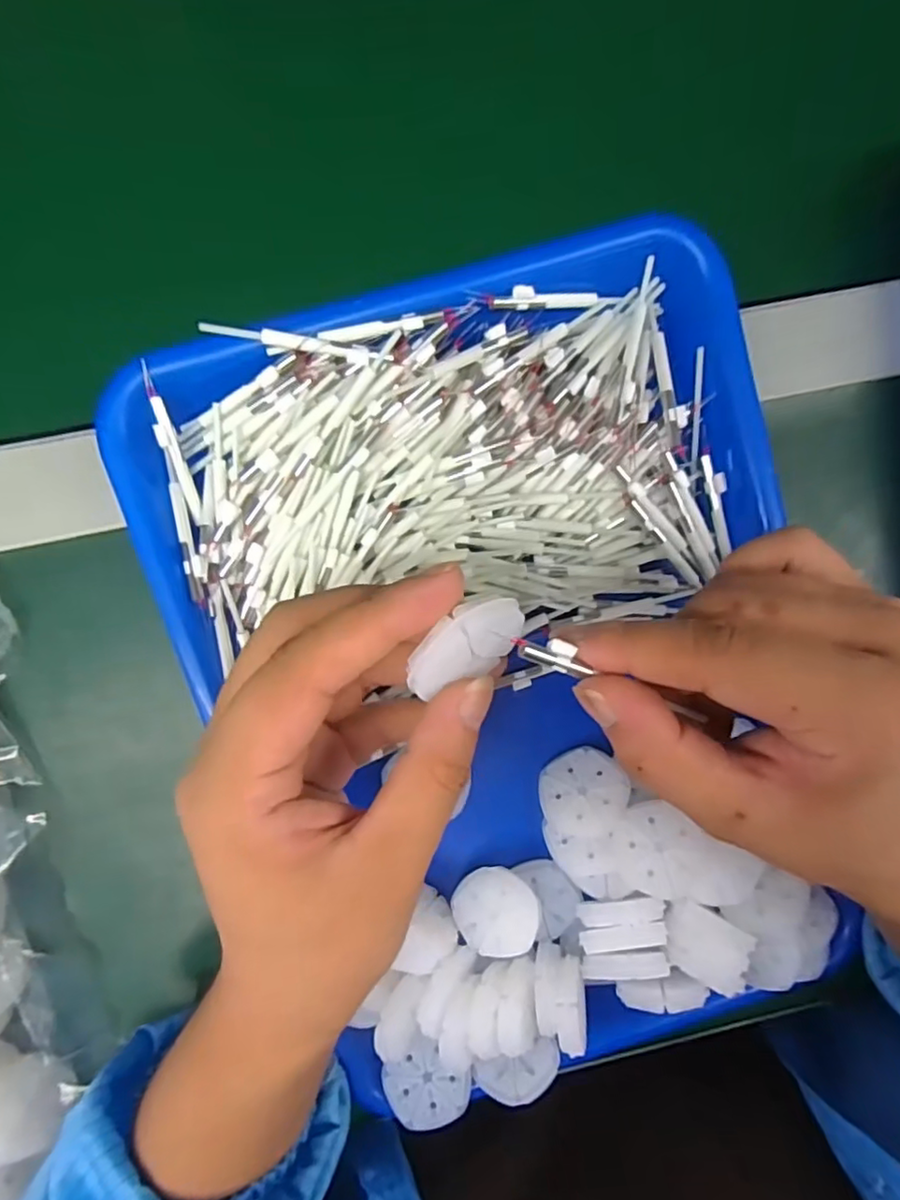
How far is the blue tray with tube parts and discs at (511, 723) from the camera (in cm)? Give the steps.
Edges: (396, 288), (604, 1059)
Actual size ≈ 34.3 cm
Apparent size = √((604 - 396)² + (1059 - 288)²) = 799 px
Focal length ≈ 620 px
Distance from the camera = focal length × actual size / apparent size = 620 × 34.3 / 799 = 26.6 cm
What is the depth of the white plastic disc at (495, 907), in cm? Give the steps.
Edges: (495, 867), (495, 958)
Actual size ≈ 4.0 cm
Apparent size = 958 - 867 = 91 px
Distance from the camera = focal length × actual size / apparent size = 620 × 4.0 / 91 = 27.3 cm
